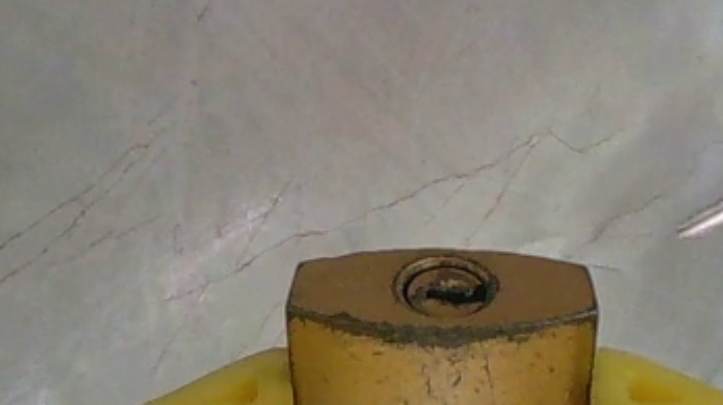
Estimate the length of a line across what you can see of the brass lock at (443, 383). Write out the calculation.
Actual span ≈ 2.9 cm
Edge pixels: (291, 383), (588, 383)
Apparent span = 588 - 291 = 297 px
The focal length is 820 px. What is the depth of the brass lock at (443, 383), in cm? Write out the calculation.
Distance from the camera = focal length × actual span / apparent span = 820 × 2.9 / 297 = 8.0 cm
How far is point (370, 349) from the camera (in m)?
0.074
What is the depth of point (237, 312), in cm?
14.8
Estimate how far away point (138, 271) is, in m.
0.134
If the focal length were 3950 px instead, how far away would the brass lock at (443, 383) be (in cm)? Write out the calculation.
Distance from the camera = focal length × actual span / apparent span = 3950 × 2.9 / 297 = 38.6 cm
